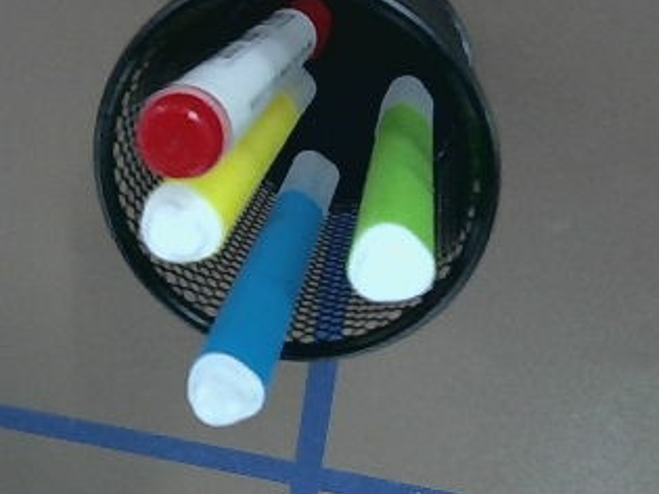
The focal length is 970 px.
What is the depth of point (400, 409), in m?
0.339
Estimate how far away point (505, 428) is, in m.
0.335
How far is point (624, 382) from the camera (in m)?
0.322
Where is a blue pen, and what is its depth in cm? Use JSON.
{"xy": [231, 375], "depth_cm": 18.9}
